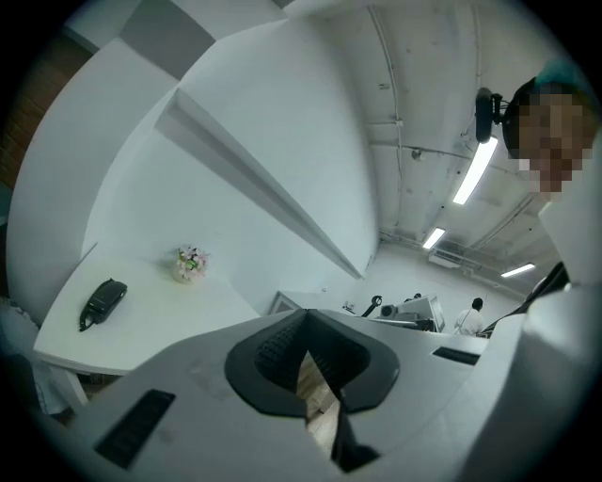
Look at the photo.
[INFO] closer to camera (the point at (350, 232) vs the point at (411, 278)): The point at (350, 232)
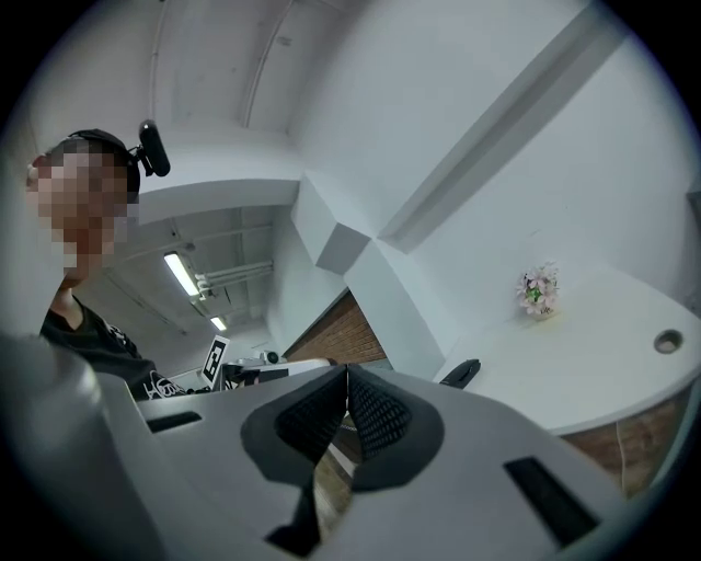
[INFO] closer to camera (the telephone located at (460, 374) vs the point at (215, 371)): The point at (215, 371)
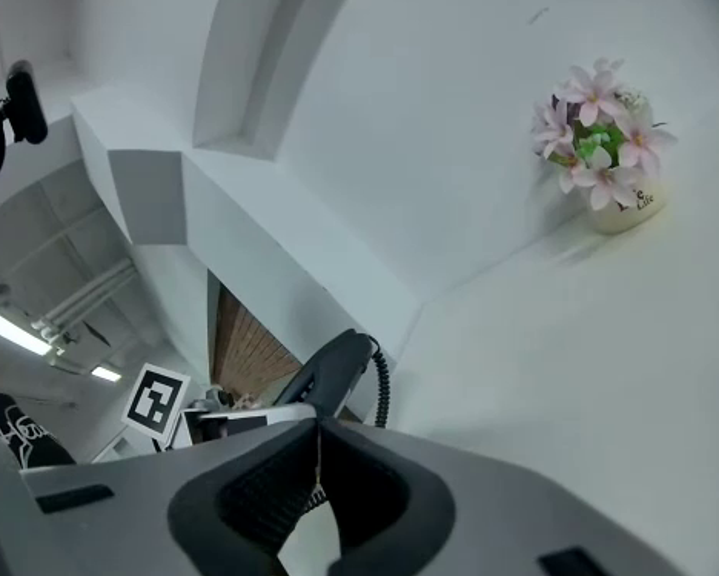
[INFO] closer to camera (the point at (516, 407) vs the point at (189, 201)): The point at (516, 407)
